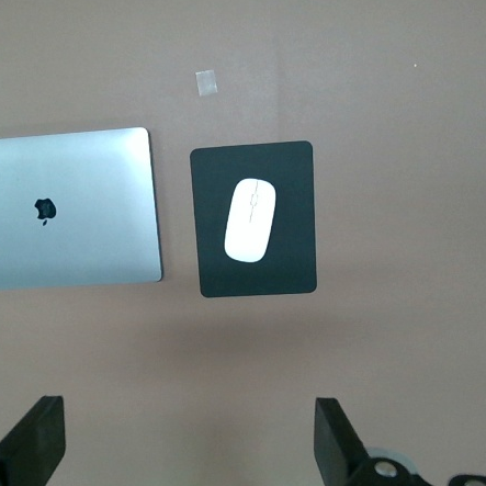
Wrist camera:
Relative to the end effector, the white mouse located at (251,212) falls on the right.
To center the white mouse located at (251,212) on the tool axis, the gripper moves 56 mm to the right and 73 mm up.
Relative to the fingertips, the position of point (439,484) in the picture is lower.
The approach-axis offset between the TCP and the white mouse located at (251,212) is 423 mm.
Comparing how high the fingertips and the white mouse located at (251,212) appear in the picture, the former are lower.
